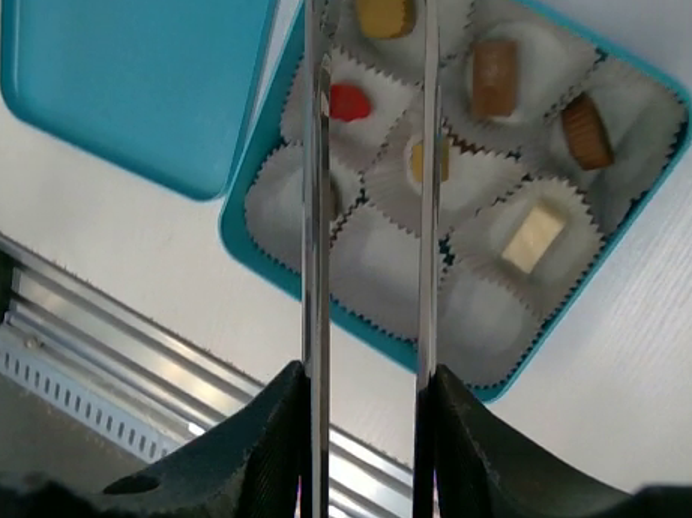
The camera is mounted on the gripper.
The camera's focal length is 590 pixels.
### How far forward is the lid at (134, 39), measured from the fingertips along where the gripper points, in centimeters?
Around 27.8cm forward.

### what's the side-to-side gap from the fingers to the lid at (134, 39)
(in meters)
Should be 0.152m to the left.

